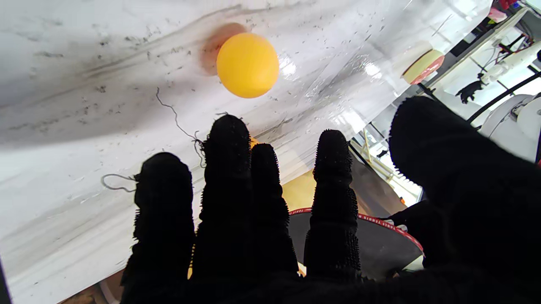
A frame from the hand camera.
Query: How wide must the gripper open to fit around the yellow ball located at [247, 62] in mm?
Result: 37
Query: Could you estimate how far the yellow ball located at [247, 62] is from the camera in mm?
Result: 131
